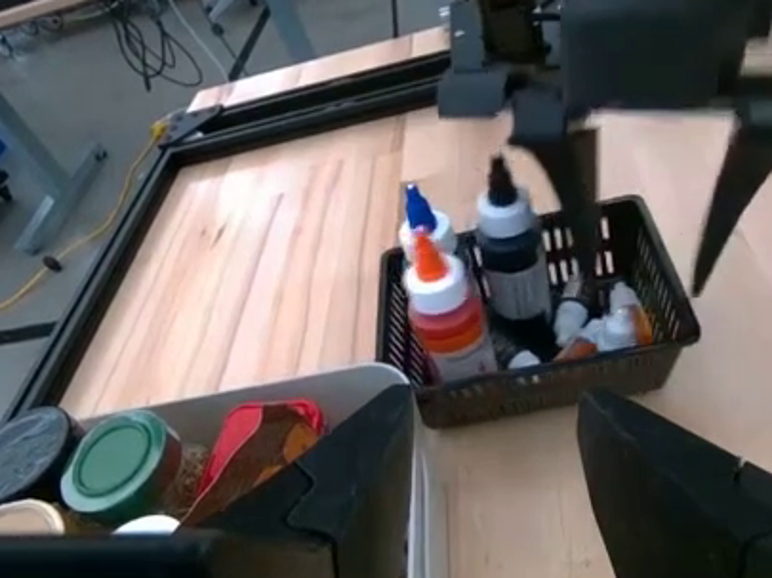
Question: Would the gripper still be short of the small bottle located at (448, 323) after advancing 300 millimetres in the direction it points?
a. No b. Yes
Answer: a

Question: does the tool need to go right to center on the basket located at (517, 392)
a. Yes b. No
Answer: a

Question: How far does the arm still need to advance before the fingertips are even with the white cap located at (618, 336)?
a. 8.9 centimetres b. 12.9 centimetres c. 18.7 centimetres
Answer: c

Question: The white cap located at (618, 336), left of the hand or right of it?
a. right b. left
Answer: a

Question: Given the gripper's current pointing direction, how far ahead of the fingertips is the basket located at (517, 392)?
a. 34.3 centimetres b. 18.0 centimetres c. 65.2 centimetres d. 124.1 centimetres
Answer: b

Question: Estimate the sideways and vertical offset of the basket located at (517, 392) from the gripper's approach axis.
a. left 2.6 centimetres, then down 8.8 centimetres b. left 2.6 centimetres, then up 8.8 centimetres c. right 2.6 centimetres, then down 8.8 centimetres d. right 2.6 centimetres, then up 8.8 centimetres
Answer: c

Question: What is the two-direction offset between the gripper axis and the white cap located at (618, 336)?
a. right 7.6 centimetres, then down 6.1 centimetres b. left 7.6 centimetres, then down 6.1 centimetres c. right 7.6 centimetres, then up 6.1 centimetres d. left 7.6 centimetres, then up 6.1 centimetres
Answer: a

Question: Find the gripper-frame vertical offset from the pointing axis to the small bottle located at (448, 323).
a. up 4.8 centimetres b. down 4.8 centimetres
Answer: b

